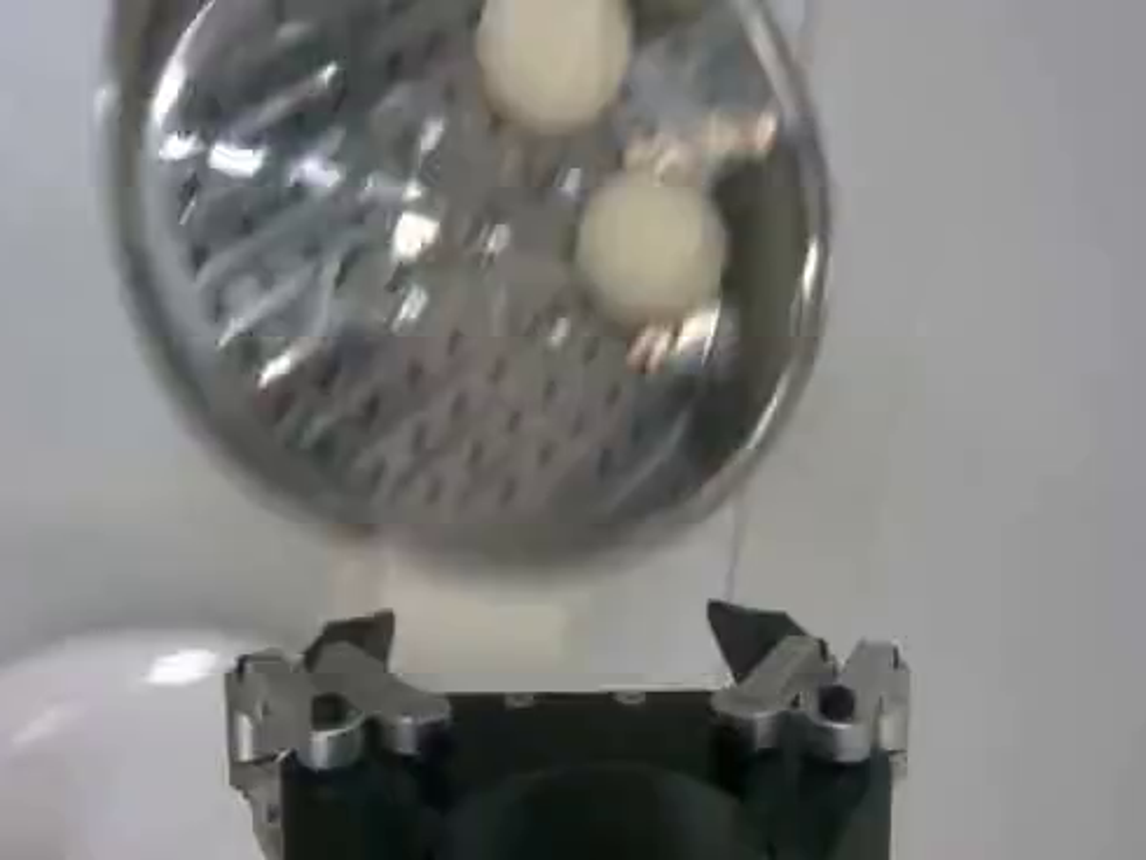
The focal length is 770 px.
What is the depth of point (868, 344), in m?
0.567
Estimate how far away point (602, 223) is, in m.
0.357
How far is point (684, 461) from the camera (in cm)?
35.7
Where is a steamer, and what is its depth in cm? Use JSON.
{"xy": [256, 419], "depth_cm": 30.5}
